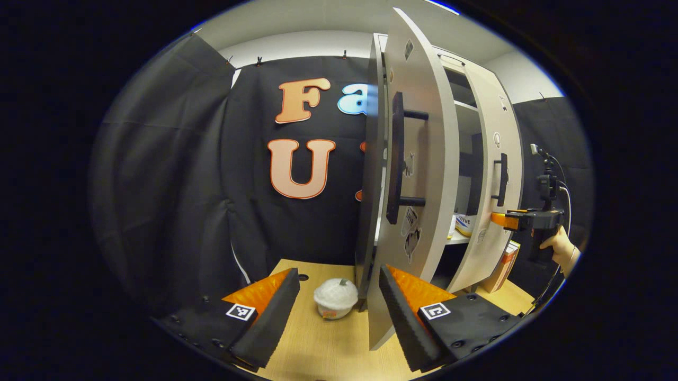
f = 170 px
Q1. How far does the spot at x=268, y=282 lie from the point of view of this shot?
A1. approx. 10.6cm

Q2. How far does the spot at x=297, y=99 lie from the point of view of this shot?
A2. approx. 72.2cm

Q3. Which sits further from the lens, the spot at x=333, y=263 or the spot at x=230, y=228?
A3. the spot at x=333, y=263

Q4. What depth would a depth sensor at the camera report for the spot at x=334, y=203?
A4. approx. 79.1cm

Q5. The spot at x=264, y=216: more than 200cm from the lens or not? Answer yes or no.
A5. no

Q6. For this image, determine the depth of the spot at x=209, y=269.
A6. approx. 55.3cm

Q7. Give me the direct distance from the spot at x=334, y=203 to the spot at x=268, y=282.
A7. approx. 68.6cm

